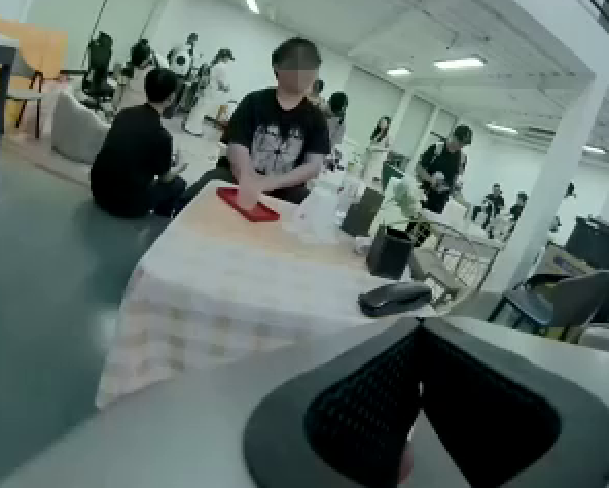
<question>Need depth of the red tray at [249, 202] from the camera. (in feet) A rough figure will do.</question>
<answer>About 3 feet.</answer>
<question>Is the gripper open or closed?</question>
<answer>The fingertips look nearly closed.</answer>
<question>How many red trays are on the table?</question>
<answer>There is one red tray on the table.</answer>
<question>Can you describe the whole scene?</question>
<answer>A person in a black T-shirt with a printed design sits behind a table covered with a checked cloth, with a hand at a red tray. Also on the table are a dark container and a black case-like object. Behind them is a large white room with ceiling lights, where several other people are sitting or standing.</answer>
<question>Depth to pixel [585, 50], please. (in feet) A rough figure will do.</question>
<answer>Approximately 5 feet.</answer>
